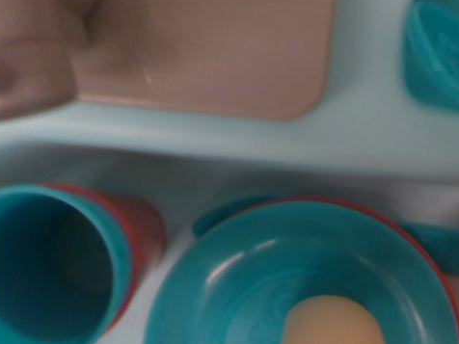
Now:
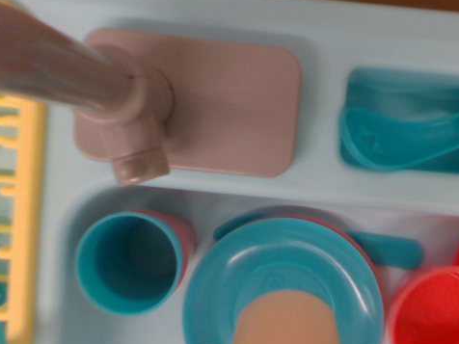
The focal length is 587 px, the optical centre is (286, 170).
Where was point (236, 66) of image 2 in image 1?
out of view
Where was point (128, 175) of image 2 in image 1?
moved
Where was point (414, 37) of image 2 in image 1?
out of view
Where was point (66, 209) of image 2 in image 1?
out of view
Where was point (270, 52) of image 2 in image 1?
out of view
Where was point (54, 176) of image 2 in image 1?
out of view
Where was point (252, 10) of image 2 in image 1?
out of view
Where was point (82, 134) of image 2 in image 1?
out of view
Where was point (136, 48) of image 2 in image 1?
out of view
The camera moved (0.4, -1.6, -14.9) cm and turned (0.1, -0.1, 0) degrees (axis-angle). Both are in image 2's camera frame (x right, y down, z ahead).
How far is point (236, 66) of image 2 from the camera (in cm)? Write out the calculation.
In image 1: out of view, so can't triangulate
Depth ~ 17.4 cm
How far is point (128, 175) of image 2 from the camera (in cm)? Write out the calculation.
In image 1: it moved, so can't triangulate
Depth ~ 14.6 cm
